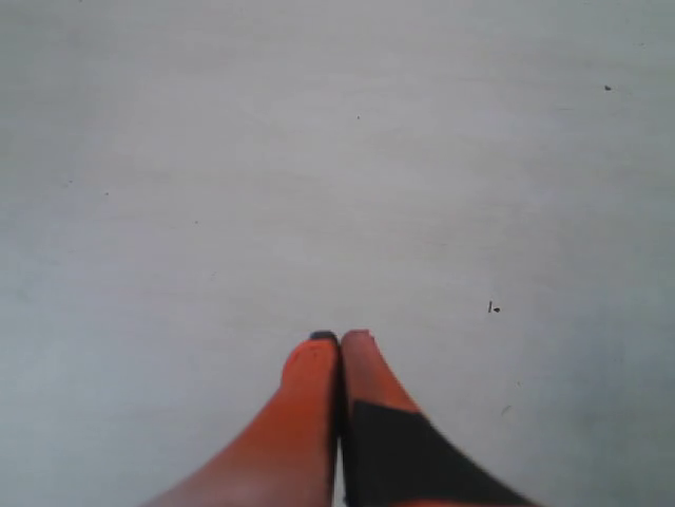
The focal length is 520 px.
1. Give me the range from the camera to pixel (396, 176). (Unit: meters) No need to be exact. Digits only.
0.39
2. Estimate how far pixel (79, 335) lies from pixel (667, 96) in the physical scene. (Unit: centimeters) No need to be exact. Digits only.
50
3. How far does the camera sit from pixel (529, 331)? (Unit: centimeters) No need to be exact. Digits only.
35
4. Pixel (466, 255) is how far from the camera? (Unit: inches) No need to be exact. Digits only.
15
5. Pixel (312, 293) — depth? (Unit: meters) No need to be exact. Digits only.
0.35
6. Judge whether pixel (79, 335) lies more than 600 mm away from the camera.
No.
